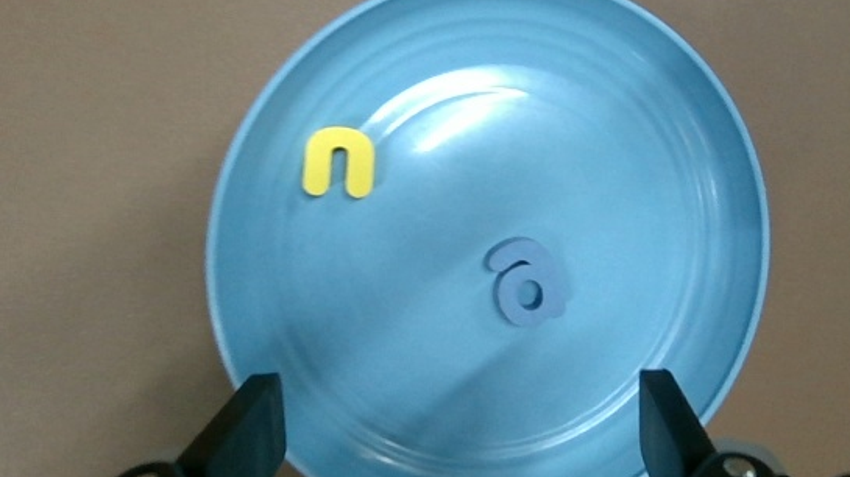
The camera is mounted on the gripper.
**Find the left/right offset of the yellow letter at (328, 141) relative to the tips of the gripper. (in centimeters)**
left 4.8 cm

**Can you tell me how I should move the hand, sideways, vertically and forward or back, to get to the sky blue plate at (556, 236)? (in centimeters)**
right 3.2 cm / up 2.2 cm / forward 7.1 cm

**From the tips of the fingers, how far forward along the approach axis is the yellow letter at (328, 141)? (in centimeters)**
approx. 5.1 cm

